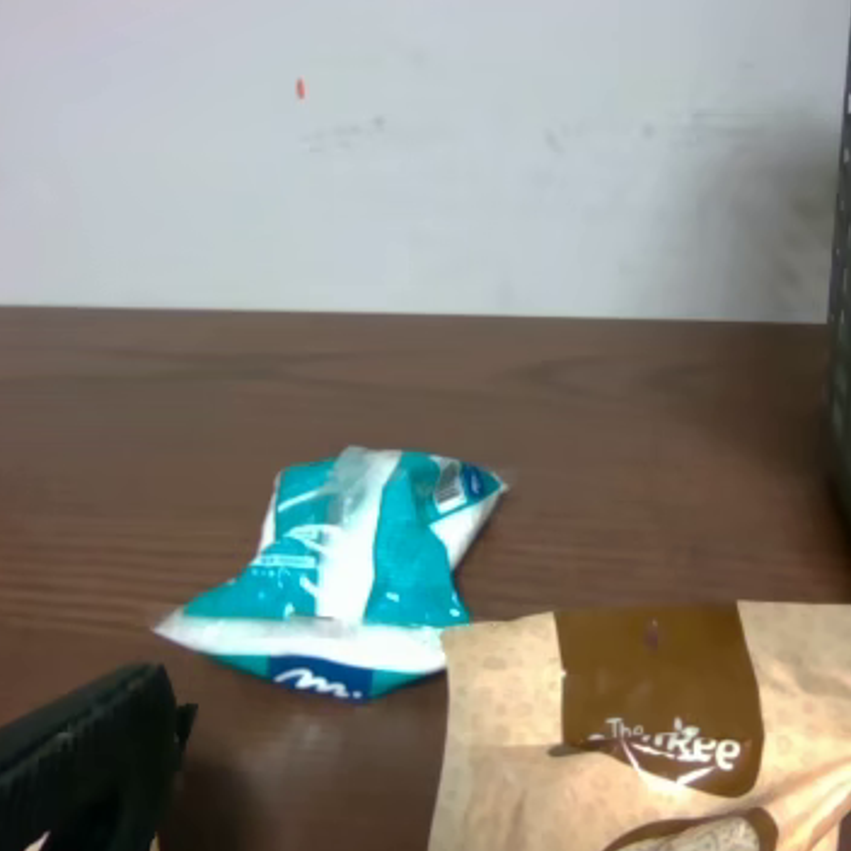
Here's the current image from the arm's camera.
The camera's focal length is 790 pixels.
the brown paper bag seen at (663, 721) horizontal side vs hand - Right
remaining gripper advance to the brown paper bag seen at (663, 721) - 0.124m
